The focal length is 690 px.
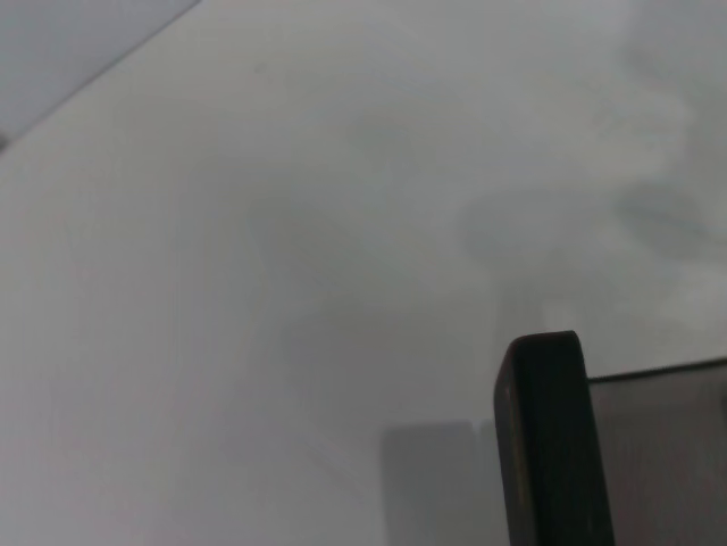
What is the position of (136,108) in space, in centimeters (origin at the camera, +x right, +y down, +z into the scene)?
(-20.3, -15.5, 64.6)

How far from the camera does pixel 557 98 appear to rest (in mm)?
575

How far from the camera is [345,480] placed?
0.488 m

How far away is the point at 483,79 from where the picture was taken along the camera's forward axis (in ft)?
1.957

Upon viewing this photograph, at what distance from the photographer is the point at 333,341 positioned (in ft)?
1.713

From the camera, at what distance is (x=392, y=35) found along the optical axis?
24.79 inches

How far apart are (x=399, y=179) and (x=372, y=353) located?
0.499ft

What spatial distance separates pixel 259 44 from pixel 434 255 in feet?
0.892

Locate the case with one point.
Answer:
(544, 439)

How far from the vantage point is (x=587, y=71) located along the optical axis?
1.895ft

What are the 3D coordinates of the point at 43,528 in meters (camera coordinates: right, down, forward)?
(-0.226, 0.183, 0.506)

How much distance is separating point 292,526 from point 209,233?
0.243m

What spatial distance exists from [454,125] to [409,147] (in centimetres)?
4.2

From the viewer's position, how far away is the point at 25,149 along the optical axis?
64.7 cm

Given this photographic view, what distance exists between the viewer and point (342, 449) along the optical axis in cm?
49.4
